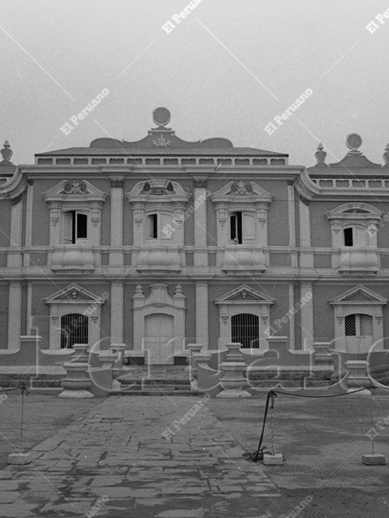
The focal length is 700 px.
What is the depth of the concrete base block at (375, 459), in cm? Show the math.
Endpoints: (361, 459), (385, 459)
True size ≈ 29.8 cm
Size in pixels = 385 − 361 = 24 px
Depth = focal length × true size ÷ size in pixels = 700 × 29.8 ÷ 24 = 869.2 cm
